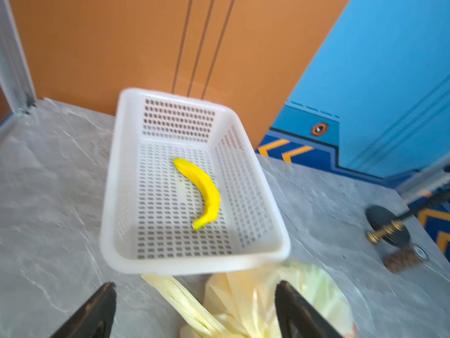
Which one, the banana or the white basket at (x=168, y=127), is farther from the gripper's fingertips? white basket
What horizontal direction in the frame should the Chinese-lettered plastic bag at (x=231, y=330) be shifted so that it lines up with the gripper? left
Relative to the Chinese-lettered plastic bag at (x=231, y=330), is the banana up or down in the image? up
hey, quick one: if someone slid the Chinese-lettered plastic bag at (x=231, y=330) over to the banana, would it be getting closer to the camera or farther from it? farther
